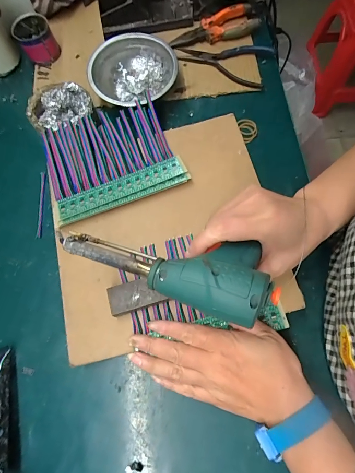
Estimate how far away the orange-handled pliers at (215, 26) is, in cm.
47.2
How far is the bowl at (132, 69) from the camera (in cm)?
43.5
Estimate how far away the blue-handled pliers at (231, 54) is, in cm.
45.9
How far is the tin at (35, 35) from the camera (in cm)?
46.2
